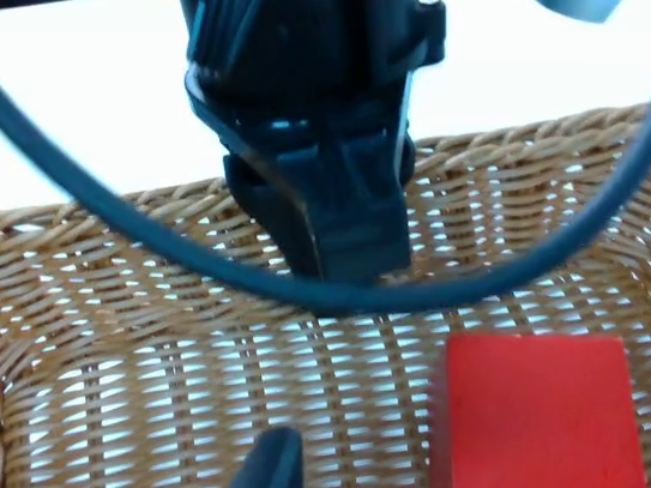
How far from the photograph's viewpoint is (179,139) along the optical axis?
1.867ft

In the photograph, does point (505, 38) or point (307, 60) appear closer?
point (307, 60)

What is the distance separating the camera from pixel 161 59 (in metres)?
0.610

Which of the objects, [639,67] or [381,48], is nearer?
[381,48]

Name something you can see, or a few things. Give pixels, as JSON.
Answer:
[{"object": "basket", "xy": [71, 367]}, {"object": "cube", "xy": [538, 433]}]

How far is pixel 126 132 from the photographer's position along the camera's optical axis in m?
0.569

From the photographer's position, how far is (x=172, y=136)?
57.1 cm

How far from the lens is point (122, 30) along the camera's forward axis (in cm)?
62.4

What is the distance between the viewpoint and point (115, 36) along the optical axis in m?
0.619

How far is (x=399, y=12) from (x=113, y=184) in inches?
15.39

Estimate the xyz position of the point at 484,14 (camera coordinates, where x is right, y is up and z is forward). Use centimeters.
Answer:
(14.1, 20.3, 66.1)

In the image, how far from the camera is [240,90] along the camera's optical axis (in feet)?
0.621

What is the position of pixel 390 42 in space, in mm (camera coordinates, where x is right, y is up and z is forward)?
(17, 53, 195)

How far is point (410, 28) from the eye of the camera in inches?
7.97

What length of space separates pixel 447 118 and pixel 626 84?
0.531ft

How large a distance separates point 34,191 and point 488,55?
38.4 centimetres

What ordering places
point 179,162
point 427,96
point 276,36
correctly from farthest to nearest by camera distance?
point 427,96 > point 179,162 > point 276,36

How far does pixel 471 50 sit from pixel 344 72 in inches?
18.93
